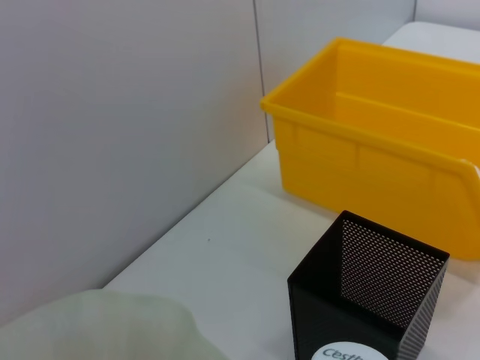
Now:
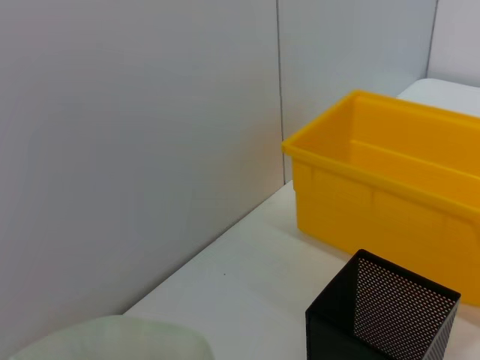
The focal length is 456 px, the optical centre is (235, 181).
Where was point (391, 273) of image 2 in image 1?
[377, 234]
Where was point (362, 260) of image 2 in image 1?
[346, 222]
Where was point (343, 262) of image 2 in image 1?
[328, 223]
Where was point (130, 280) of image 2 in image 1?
[109, 252]
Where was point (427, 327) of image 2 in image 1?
[415, 287]
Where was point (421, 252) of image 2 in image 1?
[409, 208]
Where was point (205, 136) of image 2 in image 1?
[179, 97]
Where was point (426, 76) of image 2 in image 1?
[414, 18]
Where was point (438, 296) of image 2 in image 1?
[426, 256]
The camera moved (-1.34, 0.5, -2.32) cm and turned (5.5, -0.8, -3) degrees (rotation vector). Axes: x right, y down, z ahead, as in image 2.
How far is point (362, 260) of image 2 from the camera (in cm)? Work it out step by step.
In image 1: (346, 222)
Lens distortion: small
With the camera's turn undone = (346, 222) rotated by (-5.5, 0.8, 3) degrees = (351, 273)
Parallax in y = 273 - 260 = 13 px
Pixels from centre = 273 - 181 = 92 px
Depth = (focal length * move down - pixels from centre * move ahead) / parallax = (456 * 0.5 - 92 * (-2.32)) / 13 = (228 - (-213.44)) / 13 = 441.44 / 13 = 34.0 cm
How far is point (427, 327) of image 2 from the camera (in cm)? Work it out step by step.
In image 1: (415, 287)
Lens distortion: small
With the camera's turn undone = (415, 287) rotated by (-5.5, 0.8, 3) degrees = (421, 345)
Parallax in y = 345 - 327 = 18 px
Pixels from centre = 345 - 181 = 164 px
Depth = (focal length * move down - pixels from centre * move ahead) / parallax = (456 * 0.5 - 164 * (-2.32)) / 18 = (228 - (-380.48)) / 18 = 608.48 / 18 = 33.8 cm
